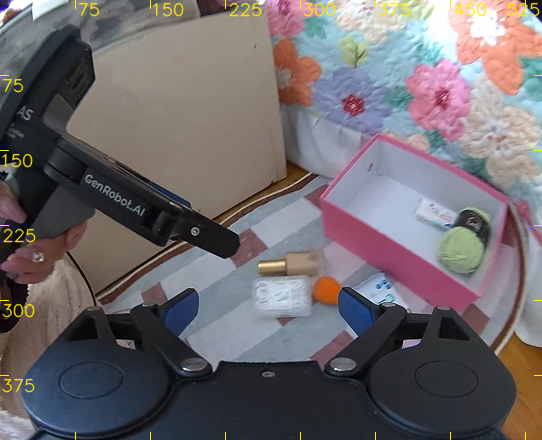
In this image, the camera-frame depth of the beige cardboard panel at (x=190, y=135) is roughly 37.5 centimeters.
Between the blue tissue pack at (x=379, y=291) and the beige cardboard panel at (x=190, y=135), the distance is 38.7 centimeters.
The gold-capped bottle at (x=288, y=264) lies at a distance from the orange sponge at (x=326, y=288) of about 7.3 centimeters.
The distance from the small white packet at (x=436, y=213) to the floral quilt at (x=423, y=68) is 27.2 centimeters.
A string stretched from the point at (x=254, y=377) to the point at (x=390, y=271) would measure 36.9 centimeters.
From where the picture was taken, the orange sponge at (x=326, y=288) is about 35.5 centimeters away.
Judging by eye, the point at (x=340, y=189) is 40.9 centimeters from the camera.
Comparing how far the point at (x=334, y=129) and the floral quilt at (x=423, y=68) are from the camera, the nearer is the floral quilt at (x=423, y=68).
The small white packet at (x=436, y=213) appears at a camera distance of 39.2 centimeters.
